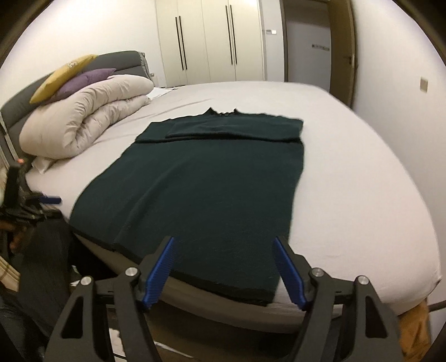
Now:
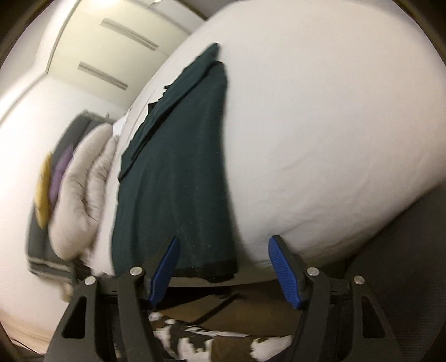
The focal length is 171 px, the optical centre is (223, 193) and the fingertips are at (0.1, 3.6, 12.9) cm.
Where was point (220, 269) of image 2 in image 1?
[263, 295]
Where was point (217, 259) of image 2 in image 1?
[258, 287]
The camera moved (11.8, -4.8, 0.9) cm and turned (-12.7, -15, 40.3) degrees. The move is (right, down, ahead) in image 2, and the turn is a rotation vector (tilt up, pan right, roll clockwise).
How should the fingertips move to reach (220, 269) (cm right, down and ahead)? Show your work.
In image 1: (263, 295)
Lens distortion: too large to triangulate
Depth by eye ~ 11.9 cm
Right of the camera ~ -0.2 cm
Down from the camera ~ 5.7 cm
Offset = (right, down, depth) - fingertips = (-0.2, 5.7, 11.9) - (0.1, 3.6, 12.9) = (-0.3, 2.1, -1.0) cm
Would the fingertips close on that exact spot? maybe
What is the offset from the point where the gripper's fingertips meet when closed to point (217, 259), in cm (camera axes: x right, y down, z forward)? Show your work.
In image 1: (258, 287)
Lens distortion: too large to triangulate
Depth by eye ~ 12.2 cm
Right of the camera ~ -0.5 cm
Down from the camera ~ 5.0 cm
Offset = (right, down, depth) - fingertips = (-0.5, 5.0, 12.2) - (0.1, 3.6, 12.9) = (-0.6, 1.4, -0.7) cm
Would the fingertips close on that exact spot? maybe
